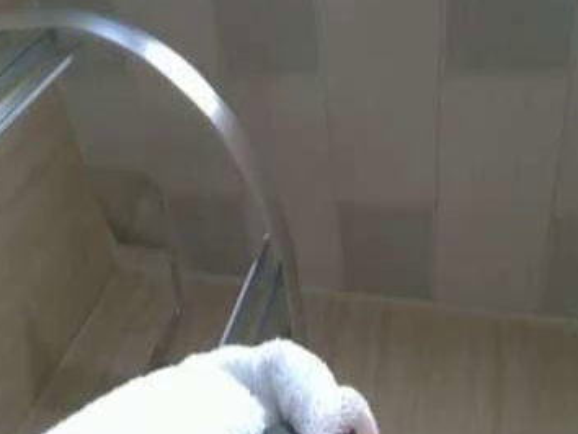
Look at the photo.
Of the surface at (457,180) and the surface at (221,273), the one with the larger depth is the surface at (221,273).
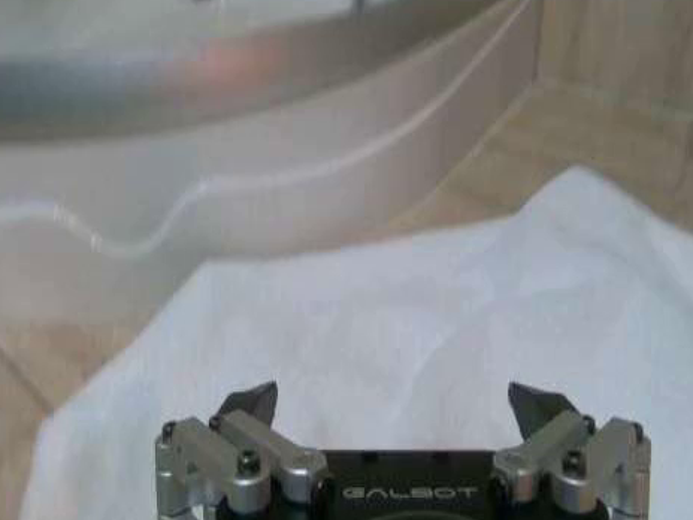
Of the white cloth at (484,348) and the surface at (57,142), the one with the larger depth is the surface at (57,142).
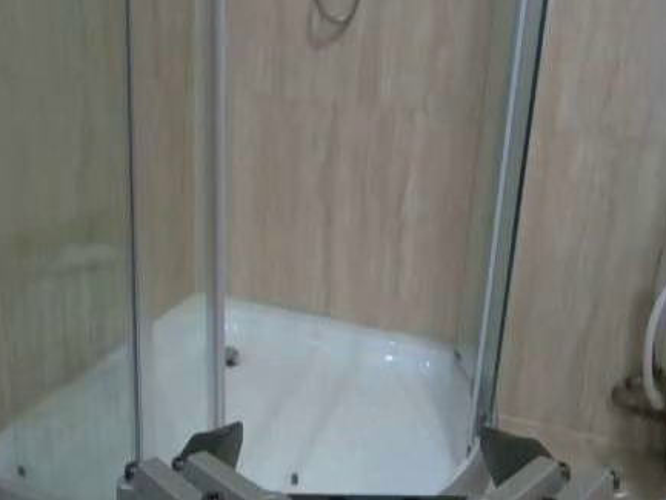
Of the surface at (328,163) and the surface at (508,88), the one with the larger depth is the surface at (328,163).
